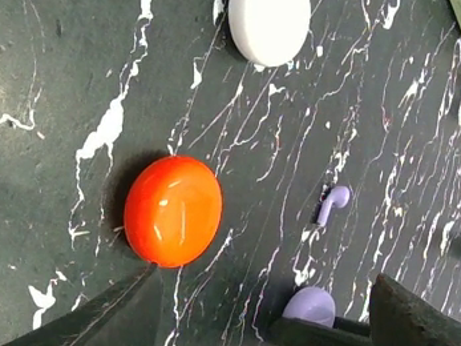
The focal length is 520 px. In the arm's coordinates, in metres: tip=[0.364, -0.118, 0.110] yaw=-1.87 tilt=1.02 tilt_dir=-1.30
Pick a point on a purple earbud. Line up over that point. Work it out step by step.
Purple earbud: at (339, 196)
Where the gripper would land: (69, 207)
Offset right in the picture ≈ 0.192 m
Offset up in the picture ≈ -0.050 m (measured in the arm's xy plane; from this camera angle, the point appears above the landing spot)
Picture right, in the arm's axes = (cos(yaw), sin(yaw)) = (cos(-1.87), sin(-1.87)) = (-0.295, -0.956)
Picture up, in the arm's axes = (-sin(yaw), cos(yaw)) = (0.956, -0.295)
Move = offset right × picture right + offset up × picture up = 0.192 × (-0.295, -0.956) + (-0.050) × (0.956, -0.295) = (-0.104, -0.169) m
Goal = tip + move = (0.364, -0.118) + (-0.104, -0.169) = (0.260, -0.287) m
Length of the move = √((-0.104)² + (-0.169)²) = 0.198 m
Lined up already (within 0.02 m)? 0.198 ≥ 0.02, so no
